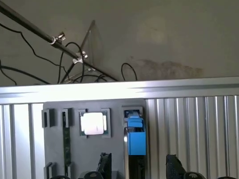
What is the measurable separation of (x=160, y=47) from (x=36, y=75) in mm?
879

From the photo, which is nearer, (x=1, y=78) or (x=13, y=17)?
(x=13, y=17)

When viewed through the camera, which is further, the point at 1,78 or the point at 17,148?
the point at 1,78

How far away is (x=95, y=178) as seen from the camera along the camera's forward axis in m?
0.092

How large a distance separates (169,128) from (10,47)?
1314 millimetres

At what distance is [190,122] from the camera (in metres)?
0.349

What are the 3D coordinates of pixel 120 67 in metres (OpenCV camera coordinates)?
(0.005, -0.149, 1.205)

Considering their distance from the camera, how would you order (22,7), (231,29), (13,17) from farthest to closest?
(22,7) > (231,29) > (13,17)

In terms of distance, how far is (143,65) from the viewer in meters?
1.200

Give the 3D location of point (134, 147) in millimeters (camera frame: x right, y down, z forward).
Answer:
(17, 65, 194)

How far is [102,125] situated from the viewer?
0.333m

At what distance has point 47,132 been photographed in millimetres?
351

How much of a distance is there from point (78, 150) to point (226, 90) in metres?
0.322

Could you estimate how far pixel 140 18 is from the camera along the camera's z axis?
3.991 feet

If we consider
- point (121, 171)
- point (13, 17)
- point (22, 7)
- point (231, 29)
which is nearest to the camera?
point (121, 171)

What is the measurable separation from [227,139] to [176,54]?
3.059ft

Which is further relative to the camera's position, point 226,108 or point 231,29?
point 231,29

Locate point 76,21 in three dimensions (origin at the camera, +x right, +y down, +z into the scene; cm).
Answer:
(-30.2, -47.8, 123.3)

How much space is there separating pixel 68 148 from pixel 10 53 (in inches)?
46.79

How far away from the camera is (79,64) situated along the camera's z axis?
1142 millimetres

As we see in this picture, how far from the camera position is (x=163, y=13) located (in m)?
1.213

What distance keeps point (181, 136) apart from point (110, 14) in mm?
1087

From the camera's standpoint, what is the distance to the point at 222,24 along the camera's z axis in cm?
119.1
